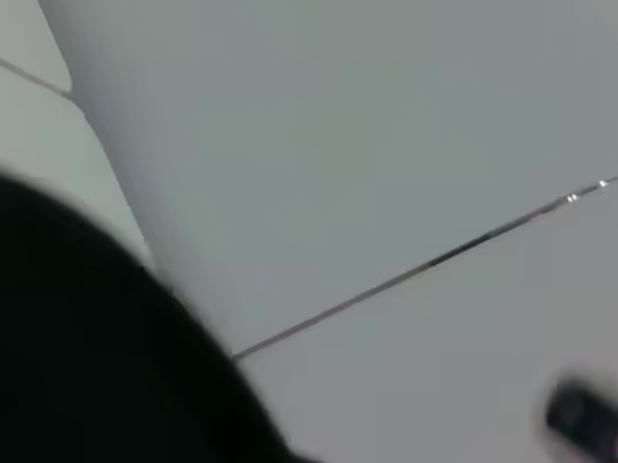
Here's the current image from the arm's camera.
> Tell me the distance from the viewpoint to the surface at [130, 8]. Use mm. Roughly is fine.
723 mm.
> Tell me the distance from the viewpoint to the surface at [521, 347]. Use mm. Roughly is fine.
680 mm.
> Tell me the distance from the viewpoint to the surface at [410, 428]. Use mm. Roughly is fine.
691 mm.
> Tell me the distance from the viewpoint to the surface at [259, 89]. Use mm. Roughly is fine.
708 mm.
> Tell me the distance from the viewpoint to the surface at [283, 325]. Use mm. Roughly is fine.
704 mm.
